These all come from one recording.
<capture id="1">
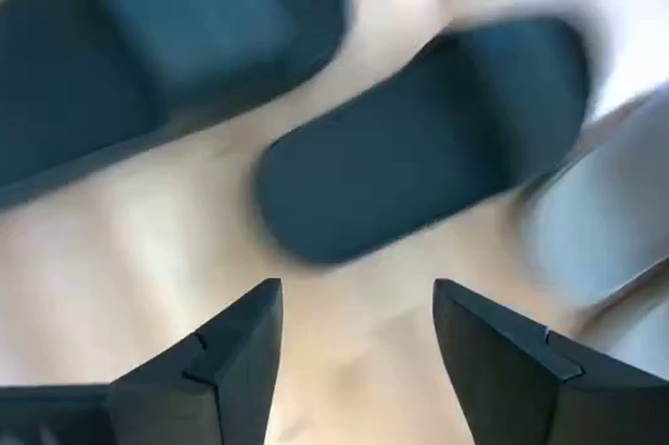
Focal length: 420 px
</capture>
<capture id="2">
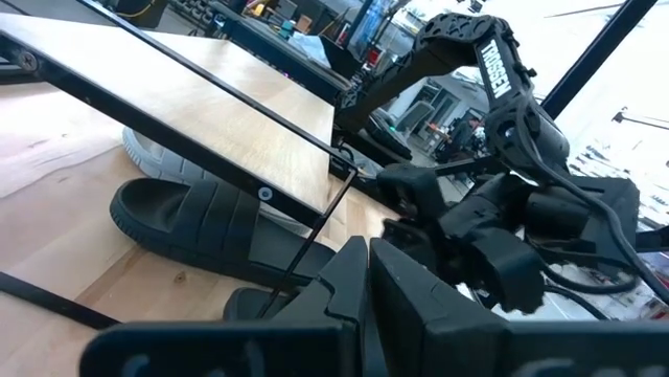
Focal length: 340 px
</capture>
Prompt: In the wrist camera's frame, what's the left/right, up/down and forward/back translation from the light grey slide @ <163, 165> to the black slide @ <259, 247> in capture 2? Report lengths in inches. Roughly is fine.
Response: 4 inches to the right, 3 inches down, 1 inch back

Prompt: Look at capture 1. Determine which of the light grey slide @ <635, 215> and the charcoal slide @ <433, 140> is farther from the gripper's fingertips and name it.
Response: The light grey slide

